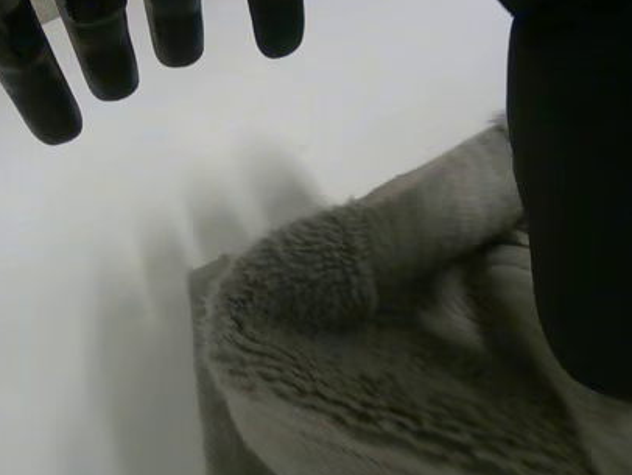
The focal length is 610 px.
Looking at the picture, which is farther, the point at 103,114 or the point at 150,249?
the point at 103,114

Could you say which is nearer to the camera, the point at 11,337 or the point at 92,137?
the point at 11,337

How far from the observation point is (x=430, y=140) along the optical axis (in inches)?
9.37

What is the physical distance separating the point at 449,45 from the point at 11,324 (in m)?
0.23

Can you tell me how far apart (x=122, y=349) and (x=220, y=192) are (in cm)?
8.1

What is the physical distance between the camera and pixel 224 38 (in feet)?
1.25

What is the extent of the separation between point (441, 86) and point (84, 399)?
0.615ft

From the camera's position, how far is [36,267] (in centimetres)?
25.4

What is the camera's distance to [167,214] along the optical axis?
25.4 centimetres

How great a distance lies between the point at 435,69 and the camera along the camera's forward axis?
278 millimetres

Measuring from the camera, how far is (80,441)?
17.7cm

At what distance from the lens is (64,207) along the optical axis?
284mm

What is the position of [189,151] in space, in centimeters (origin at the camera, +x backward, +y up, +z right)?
(-28.8, 4.0, -6.0)

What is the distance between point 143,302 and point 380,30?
0.637ft

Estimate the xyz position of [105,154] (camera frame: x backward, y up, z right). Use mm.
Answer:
(-312, 42, -108)

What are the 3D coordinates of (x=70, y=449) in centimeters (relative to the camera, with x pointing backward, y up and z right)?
(-17.6, -6.3, -7.3)

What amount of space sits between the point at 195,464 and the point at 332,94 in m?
0.18

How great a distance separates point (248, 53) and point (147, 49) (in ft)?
0.32

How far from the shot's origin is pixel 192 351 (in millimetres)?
191

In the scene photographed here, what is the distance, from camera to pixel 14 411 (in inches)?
7.66

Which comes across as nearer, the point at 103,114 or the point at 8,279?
the point at 8,279
